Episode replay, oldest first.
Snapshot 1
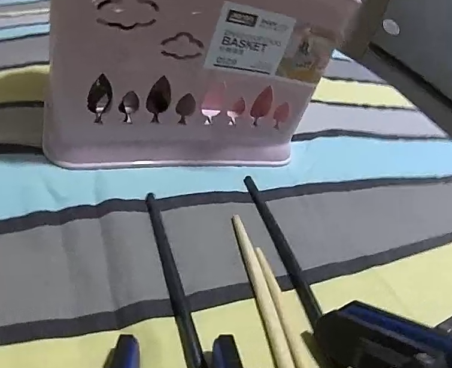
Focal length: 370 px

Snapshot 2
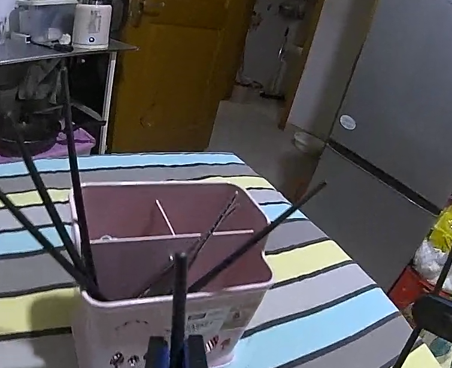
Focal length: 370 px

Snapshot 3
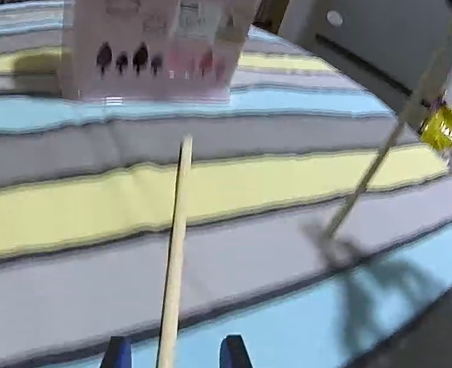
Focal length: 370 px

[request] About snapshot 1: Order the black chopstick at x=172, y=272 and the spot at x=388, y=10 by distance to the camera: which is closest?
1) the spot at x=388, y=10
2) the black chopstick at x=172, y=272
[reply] 2
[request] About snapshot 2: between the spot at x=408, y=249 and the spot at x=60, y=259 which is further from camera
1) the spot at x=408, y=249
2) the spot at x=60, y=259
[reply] 1
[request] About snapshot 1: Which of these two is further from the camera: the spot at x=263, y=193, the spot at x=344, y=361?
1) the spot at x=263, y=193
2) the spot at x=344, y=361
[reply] 1
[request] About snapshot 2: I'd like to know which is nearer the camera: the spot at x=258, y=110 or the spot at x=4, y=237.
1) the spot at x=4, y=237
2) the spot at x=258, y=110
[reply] 1
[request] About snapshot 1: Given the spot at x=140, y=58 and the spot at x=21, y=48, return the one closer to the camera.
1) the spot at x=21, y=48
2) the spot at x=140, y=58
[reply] 2
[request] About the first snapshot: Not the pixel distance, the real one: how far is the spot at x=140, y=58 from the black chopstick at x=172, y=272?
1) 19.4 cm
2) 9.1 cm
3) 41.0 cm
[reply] 2
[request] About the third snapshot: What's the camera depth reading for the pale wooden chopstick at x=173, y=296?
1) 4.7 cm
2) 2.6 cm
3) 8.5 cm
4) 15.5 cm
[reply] 4
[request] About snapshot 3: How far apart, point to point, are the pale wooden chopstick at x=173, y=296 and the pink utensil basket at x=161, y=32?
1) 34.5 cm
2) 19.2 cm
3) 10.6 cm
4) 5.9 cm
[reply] 2
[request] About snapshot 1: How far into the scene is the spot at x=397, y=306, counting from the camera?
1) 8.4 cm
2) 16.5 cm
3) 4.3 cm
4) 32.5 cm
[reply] 2
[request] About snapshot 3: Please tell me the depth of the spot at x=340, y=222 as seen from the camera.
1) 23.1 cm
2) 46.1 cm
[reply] 1
